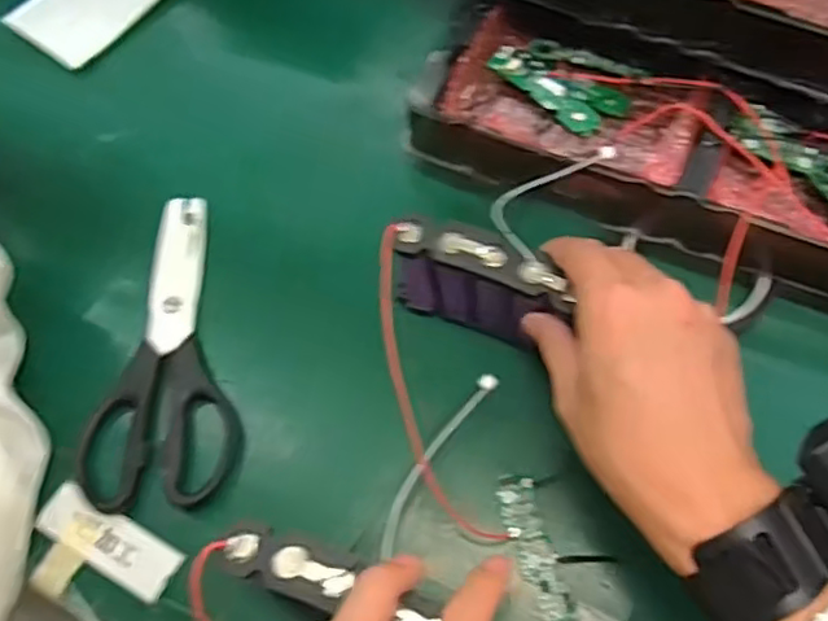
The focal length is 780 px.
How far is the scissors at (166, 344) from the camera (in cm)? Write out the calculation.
Edges: (206, 202), (96, 509)
Real size parallel to the image plane ≈ 18.7 cm
Size in the image = √((206 - 96)² + (509 - 202)²) = 326 px
Depth = focal length × real size / size in the image = 780 × 18.7 / 326 = 44.7 cm
